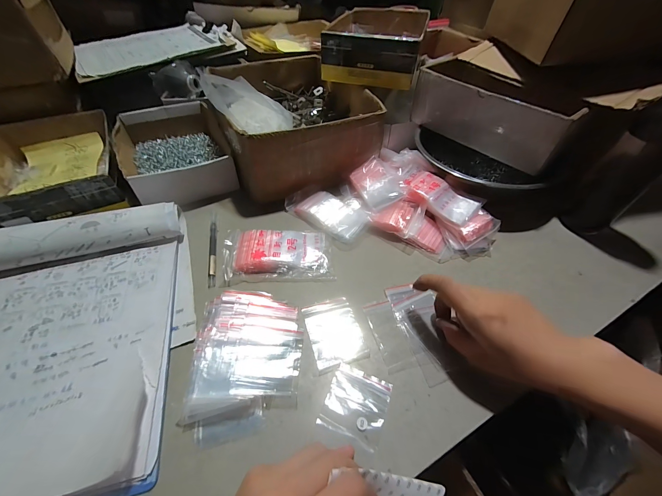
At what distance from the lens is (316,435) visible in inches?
10.17

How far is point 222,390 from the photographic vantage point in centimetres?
27.3

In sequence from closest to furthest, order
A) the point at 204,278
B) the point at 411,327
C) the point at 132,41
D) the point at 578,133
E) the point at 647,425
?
the point at 647,425 < the point at 411,327 < the point at 204,278 < the point at 578,133 < the point at 132,41

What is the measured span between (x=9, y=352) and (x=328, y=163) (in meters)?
0.462

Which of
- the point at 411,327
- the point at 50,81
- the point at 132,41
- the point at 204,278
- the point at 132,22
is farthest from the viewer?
the point at 132,22

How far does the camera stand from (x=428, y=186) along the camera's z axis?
433mm

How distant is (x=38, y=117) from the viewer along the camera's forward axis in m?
0.505

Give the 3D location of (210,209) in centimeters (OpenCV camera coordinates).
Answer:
(-19.6, -6.3, 45.4)

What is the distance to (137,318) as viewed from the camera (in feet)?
1.060

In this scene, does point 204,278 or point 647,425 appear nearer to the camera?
point 647,425

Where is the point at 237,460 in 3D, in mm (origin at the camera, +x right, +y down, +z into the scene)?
(-83, 187, 245)

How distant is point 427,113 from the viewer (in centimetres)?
50.9

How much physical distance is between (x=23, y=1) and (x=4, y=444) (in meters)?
0.609

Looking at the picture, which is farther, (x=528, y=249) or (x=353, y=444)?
(x=528, y=249)

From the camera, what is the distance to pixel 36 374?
11.24 inches

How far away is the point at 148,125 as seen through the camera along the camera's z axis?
1.848 feet

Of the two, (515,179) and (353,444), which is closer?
(353,444)

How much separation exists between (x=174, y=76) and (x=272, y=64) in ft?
0.668

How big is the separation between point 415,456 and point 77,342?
369 mm

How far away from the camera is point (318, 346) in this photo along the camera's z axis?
0.312 meters

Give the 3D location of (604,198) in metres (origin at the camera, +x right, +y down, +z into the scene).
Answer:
(0.416, -0.076, 0.423)

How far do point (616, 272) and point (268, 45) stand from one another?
0.844 metres

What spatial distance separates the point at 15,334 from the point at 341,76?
1.981ft
